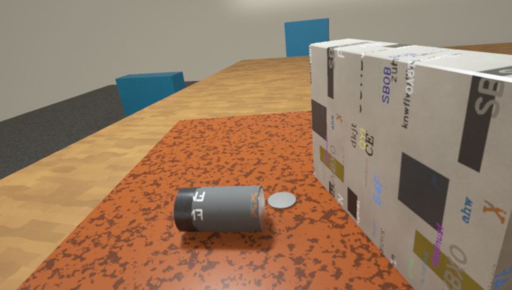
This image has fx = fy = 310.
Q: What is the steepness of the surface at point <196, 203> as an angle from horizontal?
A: 40°
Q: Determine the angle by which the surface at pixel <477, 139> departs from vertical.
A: 0°
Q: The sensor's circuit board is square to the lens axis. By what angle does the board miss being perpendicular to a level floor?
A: 23°
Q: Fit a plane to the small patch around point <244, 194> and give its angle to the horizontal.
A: 17°
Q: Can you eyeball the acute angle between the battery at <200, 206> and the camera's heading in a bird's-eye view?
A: 80°
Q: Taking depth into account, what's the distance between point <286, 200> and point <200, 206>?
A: 3 inches
